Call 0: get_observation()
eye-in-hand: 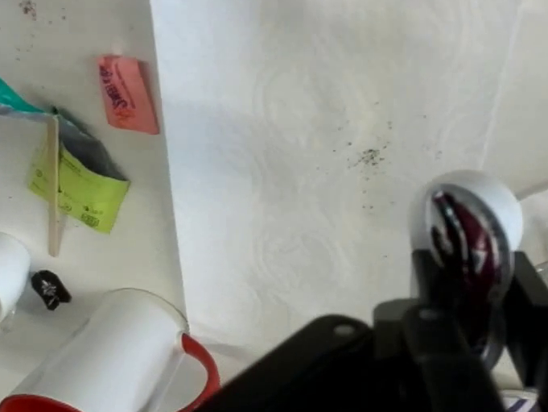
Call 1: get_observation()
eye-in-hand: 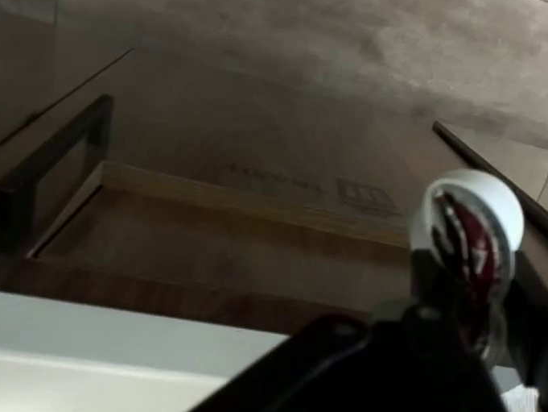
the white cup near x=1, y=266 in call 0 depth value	444 mm
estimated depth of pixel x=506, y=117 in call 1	1032 mm
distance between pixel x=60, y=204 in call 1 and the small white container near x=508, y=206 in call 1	291 mm
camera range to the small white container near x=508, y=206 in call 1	149 mm
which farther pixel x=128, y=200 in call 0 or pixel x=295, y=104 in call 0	Pixel x=128, y=200 in call 0
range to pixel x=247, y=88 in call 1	833 mm
